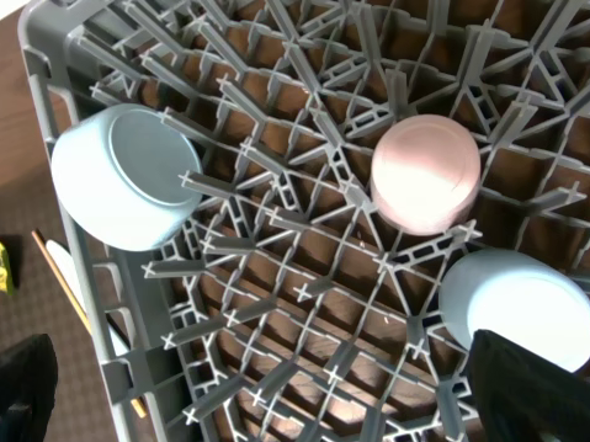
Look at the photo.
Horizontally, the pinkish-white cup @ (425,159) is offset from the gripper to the right.
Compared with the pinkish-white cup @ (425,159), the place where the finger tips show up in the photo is lower.
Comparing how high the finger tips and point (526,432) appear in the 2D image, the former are higher.
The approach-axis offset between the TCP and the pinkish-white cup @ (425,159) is 14.3cm.
